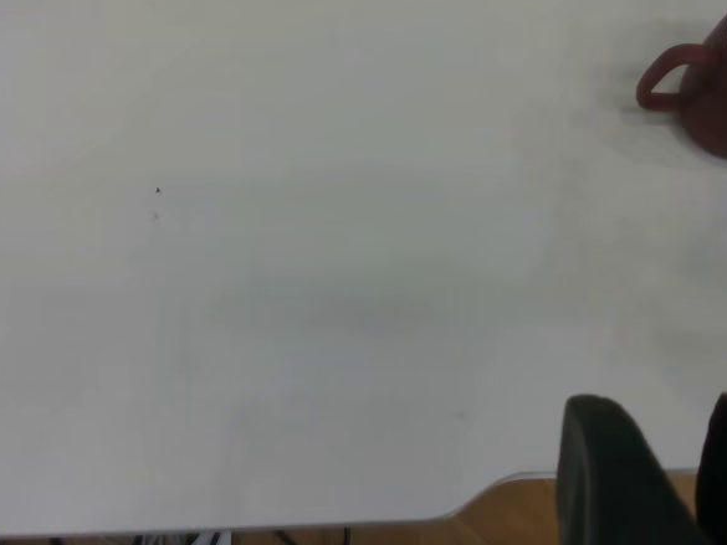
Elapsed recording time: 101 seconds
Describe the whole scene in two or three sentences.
A pale, white tabletop with a rounded notch in its near edge fills most of the view. A dark red mug is partly visible at the top right, and dark gripper fingers reach in at the bottom right. A strip of brown surface shows beyond the table's edge at the bottom.
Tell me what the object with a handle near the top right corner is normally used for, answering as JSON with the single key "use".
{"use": "holding drinks"}
Give the depth of the red cup at 712,86 relative to the camera. Answer in millimeters.
517
What's the z-distance of the spot at pixel 593,132 from the camera? Answer in millimeters.
571
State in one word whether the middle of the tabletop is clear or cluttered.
Clear
Now find how far the red cup at 712,86 is from the spot at pixel 146,241. Answer in millimeters.
403
How far does the spot at pixel 338,416 lie from the point of view of this shot? Answer in millimeters.
482
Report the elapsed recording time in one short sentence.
The elapsed recording time is 101 seconds.
